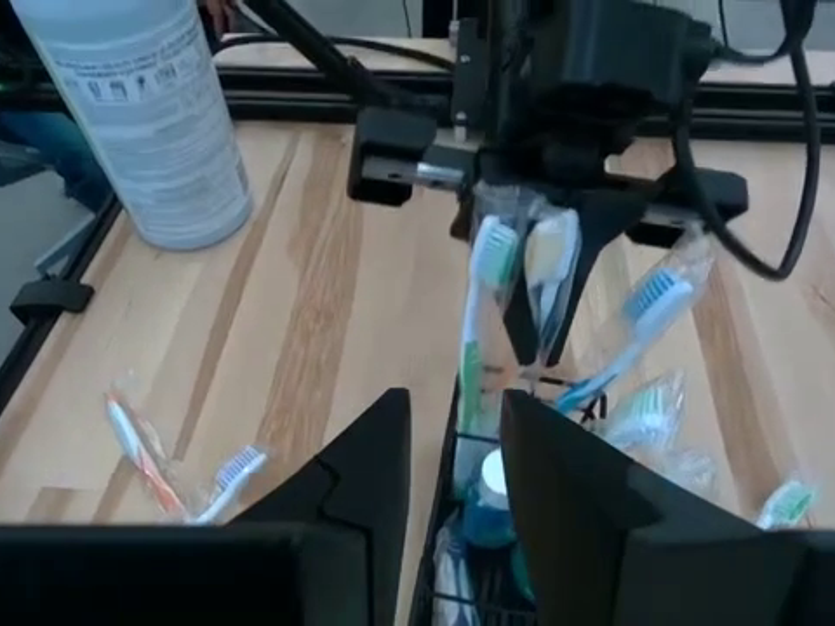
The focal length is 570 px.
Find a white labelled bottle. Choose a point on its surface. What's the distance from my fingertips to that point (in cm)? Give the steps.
Where the fingertips would meet: pixel (457, 412), depth ~ 10.9 cm
White labelled bottle: pixel (126, 54), depth ~ 35.3 cm
Ahead = object depth - fingertip depth = 35.3 - 10.9 = 24.4 cm
Right of the fingertips ~ -18.4 cm
Down from the fingertips ~ -18.3 cm
Distance = sqrt(ahead**2 + right**2 + down**2) = sqrt(24.4**2 + (-18.4)**2 + (-18.3)**2) = 35.6 cm
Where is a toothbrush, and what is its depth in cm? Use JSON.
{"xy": [663, 296], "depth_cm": 21.1}
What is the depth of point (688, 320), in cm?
43.0
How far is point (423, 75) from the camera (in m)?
0.613
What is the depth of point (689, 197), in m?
0.249
